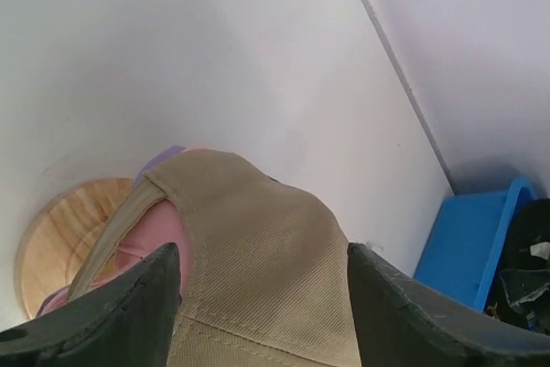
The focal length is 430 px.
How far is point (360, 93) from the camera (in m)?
0.583
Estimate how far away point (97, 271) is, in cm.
17.6
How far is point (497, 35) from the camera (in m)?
0.544
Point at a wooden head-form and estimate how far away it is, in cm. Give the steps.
Pixel: (57, 245)
Opposite edges: (17, 302), (98, 179)
Size in the image = sqrt((98 - 17)^2 + (302 - 179)^2) = 147 px
True size ≈ 11.1 cm
Distance from the camera = focal length * true size / size in the image = 430 * 11.1 / 147 = 32.5 cm
